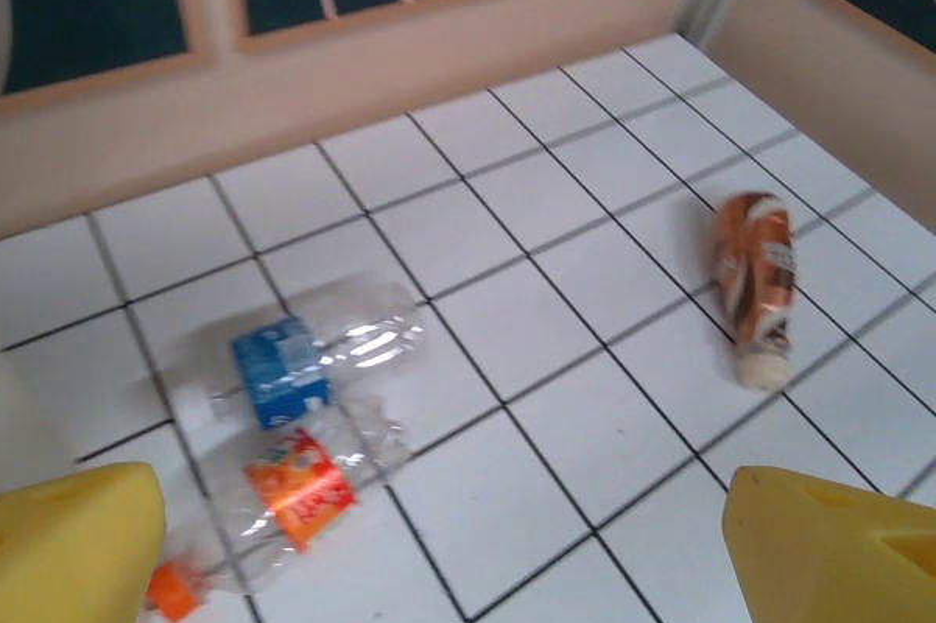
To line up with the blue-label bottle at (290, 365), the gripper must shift left.
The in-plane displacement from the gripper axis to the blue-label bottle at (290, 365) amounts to 9 cm to the left and 14 cm down.
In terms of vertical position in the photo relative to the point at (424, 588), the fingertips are further up.
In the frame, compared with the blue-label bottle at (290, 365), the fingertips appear lower.
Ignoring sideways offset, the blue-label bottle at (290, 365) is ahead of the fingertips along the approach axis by 23 cm.
